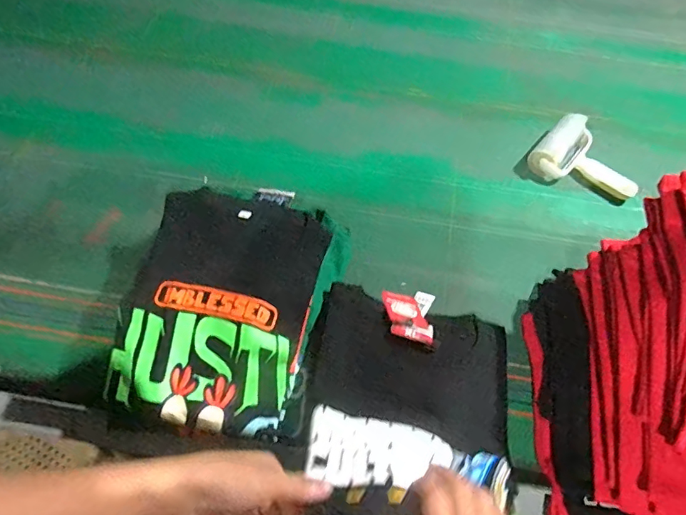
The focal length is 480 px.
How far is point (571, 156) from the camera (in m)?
0.771
